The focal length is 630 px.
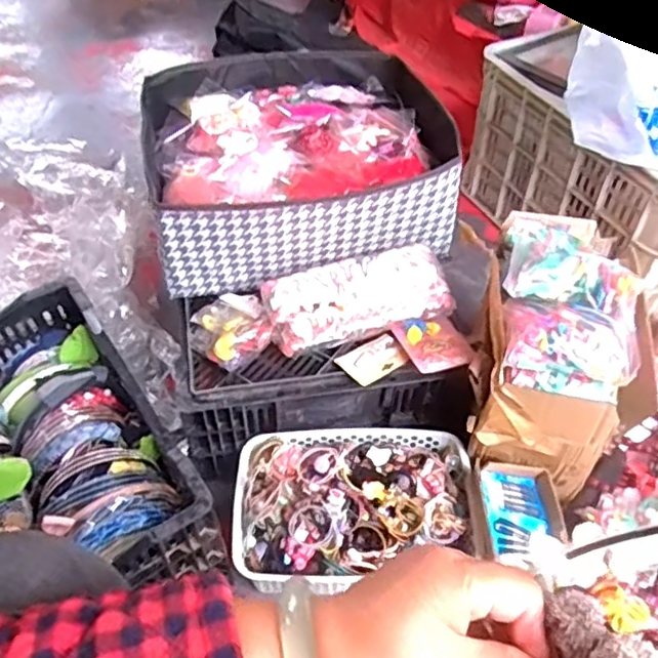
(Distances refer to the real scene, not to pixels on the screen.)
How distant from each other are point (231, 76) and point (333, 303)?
440mm

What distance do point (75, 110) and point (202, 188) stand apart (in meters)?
1.022

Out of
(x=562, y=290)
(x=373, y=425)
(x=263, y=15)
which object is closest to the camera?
(x=562, y=290)

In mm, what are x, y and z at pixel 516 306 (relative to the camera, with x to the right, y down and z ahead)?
(221, -26, 745)

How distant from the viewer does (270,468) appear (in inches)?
32.02

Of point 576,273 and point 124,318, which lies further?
point 124,318

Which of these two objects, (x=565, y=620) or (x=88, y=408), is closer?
(x=565, y=620)

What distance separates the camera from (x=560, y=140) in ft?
3.502

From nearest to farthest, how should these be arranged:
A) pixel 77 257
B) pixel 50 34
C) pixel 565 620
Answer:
pixel 565 620, pixel 77 257, pixel 50 34

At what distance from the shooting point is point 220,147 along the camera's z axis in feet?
2.722

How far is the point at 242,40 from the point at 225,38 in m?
0.040

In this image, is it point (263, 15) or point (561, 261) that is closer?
point (561, 261)

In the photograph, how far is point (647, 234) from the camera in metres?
0.963

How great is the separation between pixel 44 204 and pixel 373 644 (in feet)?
3.868

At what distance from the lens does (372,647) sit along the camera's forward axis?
255 millimetres

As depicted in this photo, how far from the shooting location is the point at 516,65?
1.105m

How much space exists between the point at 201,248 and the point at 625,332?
514mm

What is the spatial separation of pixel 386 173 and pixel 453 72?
112.7 centimetres

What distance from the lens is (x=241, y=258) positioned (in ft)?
2.671

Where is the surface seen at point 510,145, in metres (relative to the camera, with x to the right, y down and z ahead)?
(0.344, -0.348, 1.192)

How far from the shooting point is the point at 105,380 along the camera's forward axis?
0.792 meters

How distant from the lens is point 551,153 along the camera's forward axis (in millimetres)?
1092

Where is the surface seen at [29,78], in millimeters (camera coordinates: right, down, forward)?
(-807, -675, 1695)
